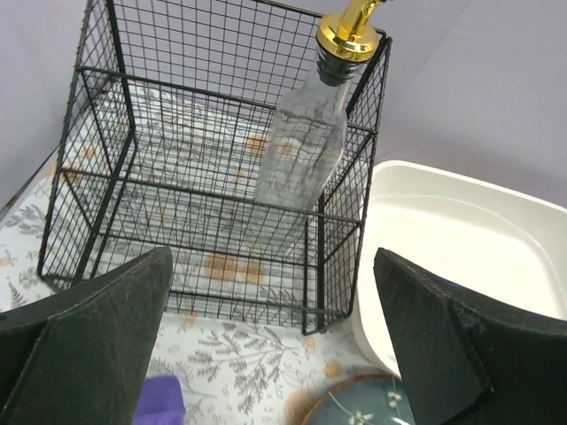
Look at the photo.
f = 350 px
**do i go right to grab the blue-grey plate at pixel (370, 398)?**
yes

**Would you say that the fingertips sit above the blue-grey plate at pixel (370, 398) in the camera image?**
yes

